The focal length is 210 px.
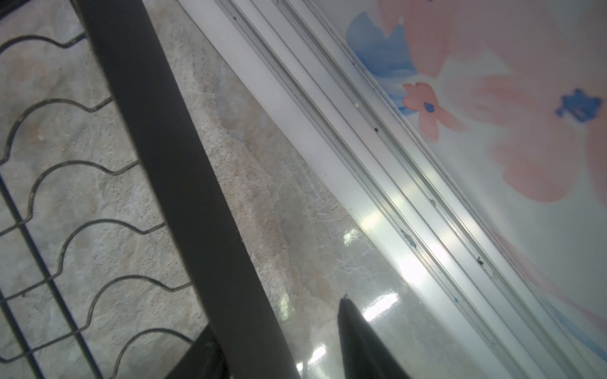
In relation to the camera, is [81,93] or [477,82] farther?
[81,93]

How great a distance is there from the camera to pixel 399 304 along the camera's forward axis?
0.14m

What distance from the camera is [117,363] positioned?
0.16 meters

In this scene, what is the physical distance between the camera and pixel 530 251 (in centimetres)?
15.0

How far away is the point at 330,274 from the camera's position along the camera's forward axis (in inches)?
5.55

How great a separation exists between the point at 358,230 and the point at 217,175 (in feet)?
0.32

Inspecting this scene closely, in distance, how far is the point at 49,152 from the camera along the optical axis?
0.15 meters

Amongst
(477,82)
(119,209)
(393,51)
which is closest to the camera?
(477,82)

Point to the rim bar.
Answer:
(184,183)

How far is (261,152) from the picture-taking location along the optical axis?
138mm

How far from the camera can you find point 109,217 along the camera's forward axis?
0.494 ft

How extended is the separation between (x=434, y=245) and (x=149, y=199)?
0.21m

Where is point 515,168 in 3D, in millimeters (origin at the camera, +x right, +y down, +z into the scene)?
(122, -11, 113)

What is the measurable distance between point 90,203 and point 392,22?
221 millimetres

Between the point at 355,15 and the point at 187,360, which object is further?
the point at 355,15

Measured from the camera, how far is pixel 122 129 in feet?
0.47

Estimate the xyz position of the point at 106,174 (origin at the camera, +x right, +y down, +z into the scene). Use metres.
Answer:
(-0.126, -0.010, 0.148)

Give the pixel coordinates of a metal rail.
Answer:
(361, 157)

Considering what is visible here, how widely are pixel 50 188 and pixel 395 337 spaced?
261mm
